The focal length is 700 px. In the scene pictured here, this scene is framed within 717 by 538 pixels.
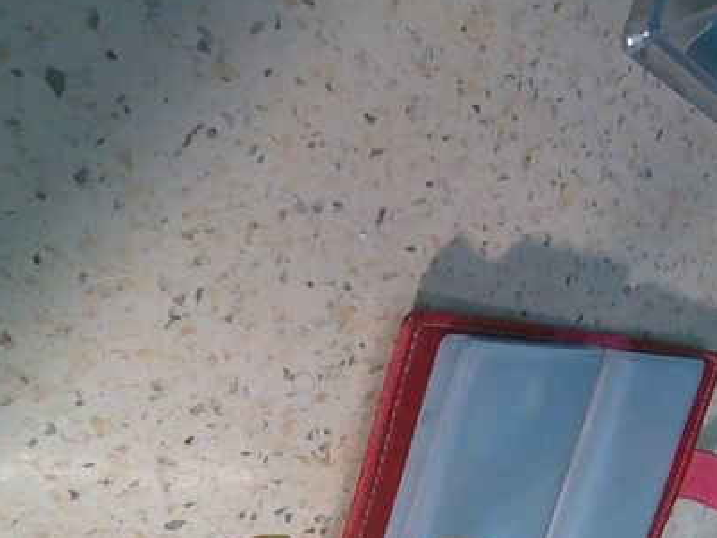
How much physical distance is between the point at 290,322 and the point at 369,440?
0.127 ft

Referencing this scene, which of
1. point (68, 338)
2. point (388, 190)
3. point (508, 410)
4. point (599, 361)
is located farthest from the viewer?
point (599, 361)

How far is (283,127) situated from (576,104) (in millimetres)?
89

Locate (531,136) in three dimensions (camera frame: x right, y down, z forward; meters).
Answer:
(0.045, -0.034, 0.182)

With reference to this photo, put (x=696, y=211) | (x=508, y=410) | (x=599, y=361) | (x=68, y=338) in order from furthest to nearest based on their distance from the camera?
1. (x=696, y=211)
2. (x=599, y=361)
3. (x=508, y=410)
4. (x=68, y=338)

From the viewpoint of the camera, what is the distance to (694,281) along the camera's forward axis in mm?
246

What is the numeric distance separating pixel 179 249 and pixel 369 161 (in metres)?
0.047

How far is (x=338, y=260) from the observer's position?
15.7cm

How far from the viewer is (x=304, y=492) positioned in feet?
0.548

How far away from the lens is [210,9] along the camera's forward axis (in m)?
0.128

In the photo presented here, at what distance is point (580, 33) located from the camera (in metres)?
0.184

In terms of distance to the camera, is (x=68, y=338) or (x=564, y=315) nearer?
(x=68, y=338)

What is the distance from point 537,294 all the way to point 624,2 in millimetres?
81

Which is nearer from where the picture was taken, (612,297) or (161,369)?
(161,369)

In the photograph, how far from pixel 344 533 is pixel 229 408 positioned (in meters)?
0.050

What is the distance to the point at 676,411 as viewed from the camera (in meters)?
0.245

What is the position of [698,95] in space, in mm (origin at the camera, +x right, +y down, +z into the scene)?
(102, -52, 213)

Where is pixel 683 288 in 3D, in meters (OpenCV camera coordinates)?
(0.114, 0.007, 0.243)

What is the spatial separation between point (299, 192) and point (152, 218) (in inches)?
1.24

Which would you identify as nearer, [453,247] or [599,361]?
[453,247]

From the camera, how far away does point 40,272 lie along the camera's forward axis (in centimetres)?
12.1

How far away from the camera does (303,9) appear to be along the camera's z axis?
139 millimetres

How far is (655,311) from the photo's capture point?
0.775 feet
